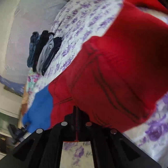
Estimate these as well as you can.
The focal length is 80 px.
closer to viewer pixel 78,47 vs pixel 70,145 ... Pixel 70,145
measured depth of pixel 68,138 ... 6.3 cm
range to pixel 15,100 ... 141.2 cm
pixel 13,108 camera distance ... 128.5 cm
